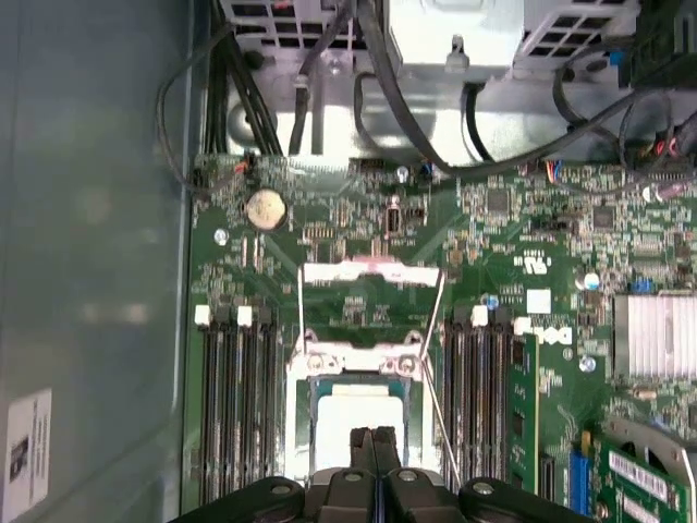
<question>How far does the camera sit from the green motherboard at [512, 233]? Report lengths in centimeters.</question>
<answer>Looks like 23.1 centimeters.</answer>
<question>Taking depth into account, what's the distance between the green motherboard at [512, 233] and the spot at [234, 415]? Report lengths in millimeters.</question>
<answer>Around 175 millimeters.</answer>
